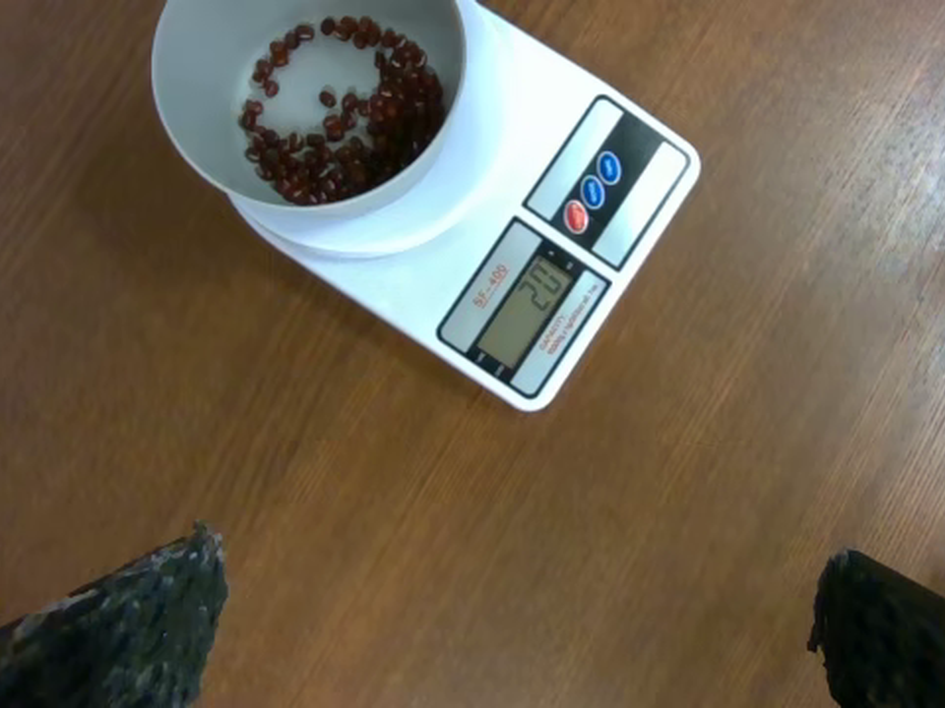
1. Robot, how far are your fingertips from the scale seen at (569, 256)?
222 mm
